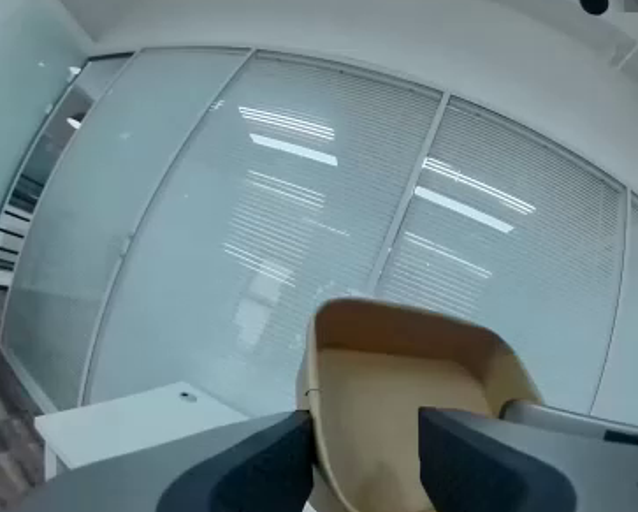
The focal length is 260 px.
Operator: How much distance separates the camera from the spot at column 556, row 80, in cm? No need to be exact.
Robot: roughly 97cm
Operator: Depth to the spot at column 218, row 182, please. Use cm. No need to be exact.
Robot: roughly 116cm
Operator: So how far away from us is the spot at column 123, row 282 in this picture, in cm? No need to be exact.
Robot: roughly 111cm
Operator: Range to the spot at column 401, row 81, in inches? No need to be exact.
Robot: roughly 45in
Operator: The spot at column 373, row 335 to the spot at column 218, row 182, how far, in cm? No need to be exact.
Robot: roughly 119cm
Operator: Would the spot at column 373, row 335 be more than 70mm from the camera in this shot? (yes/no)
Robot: yes
